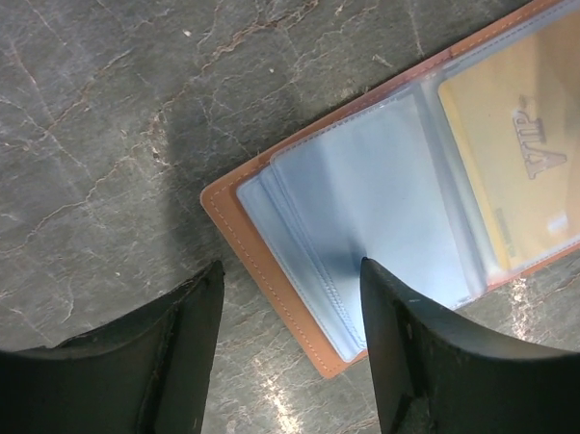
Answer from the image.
**Question:** Judging by depth only, is the point at column 61, row 5 nearer to the viewer than the gold card at column 521, row 154?
**Answer:** yes

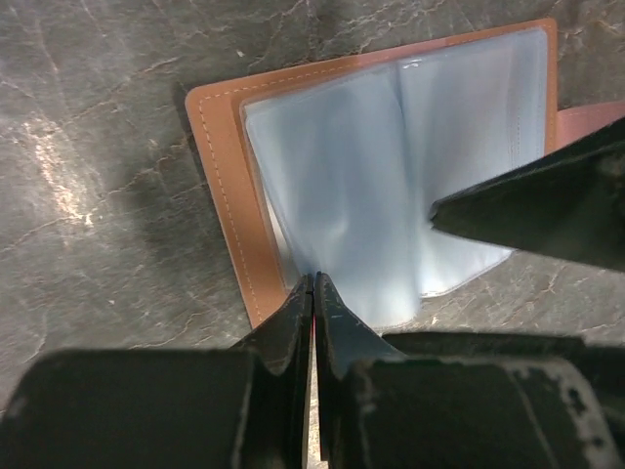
**Question:** Judging by depth only, is the tan cover at column 219, row 166 nearer to the viewer than the point at column 371, row 325?
**Answer:** yes

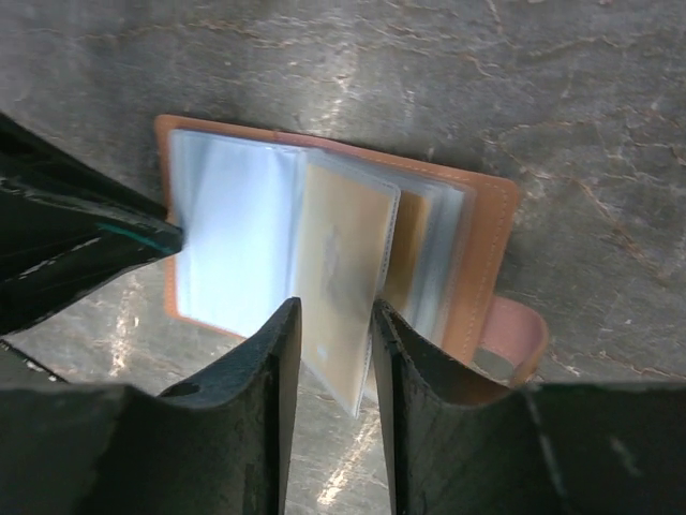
**Question:** Judging by depth only, is the point at column 168, row 320 nearer to the viewer than the point at column 64, row 279?
**Answer:** no

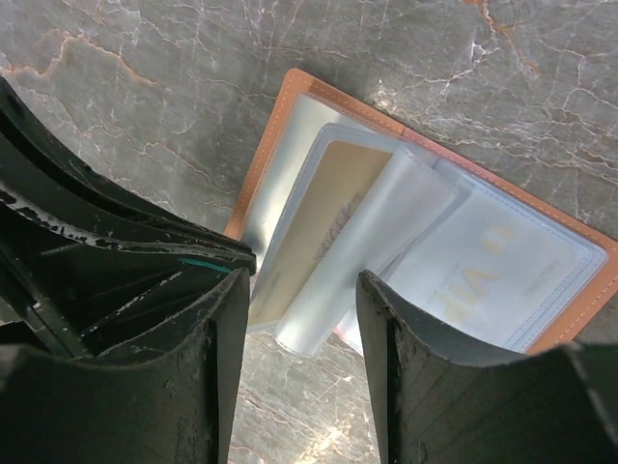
**Question:** Judging by depth only, is the point at column 171, row 106 nearer to the viewer than the card at column 311, row 230?
**Answer:** no

